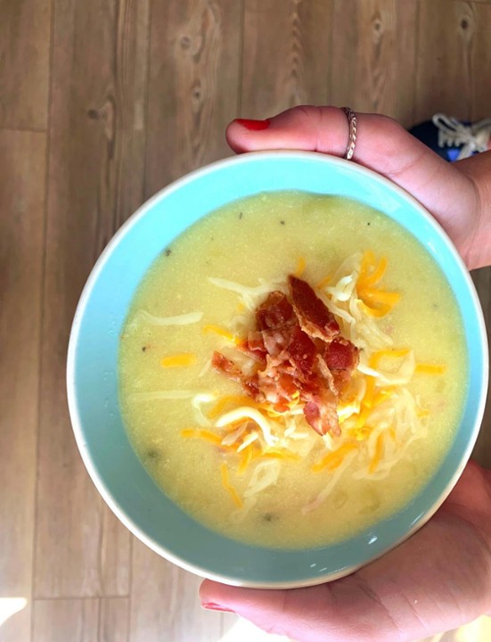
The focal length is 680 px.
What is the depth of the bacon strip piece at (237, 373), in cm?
28.1
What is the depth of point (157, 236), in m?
0.28
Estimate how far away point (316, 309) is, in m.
0.28
